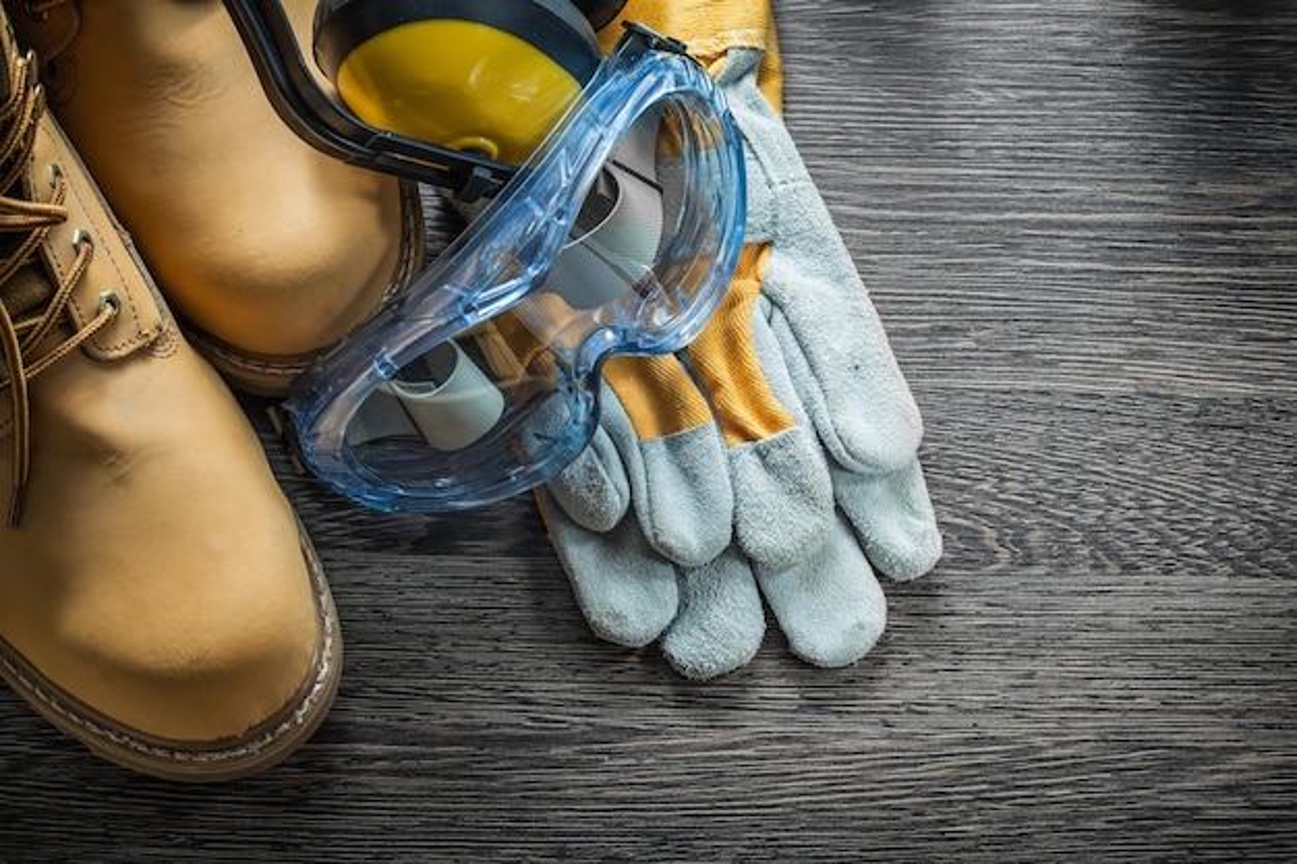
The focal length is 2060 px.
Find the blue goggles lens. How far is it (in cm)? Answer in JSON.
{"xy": [537, 299], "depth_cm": 65.6}
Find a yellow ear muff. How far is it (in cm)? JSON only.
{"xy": [456, 88], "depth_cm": 60.7}
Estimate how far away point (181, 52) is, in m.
0.625
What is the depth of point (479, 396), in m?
0.658
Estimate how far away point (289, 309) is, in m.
0.640
